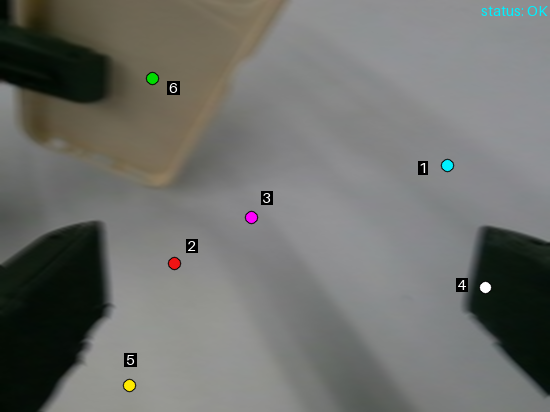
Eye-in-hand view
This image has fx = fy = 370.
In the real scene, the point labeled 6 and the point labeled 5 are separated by 14.5 cm, point to point.
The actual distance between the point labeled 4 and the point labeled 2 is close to 15.9 cm.
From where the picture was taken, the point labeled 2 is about 20.6 cm away.
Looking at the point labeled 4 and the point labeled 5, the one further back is the point labeled 5.
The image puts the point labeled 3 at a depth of 21.0 cm.
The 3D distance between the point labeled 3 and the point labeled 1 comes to 10.6 cm.
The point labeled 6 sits 15.7 cm from the camera.
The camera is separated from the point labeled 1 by 19.9 cm.
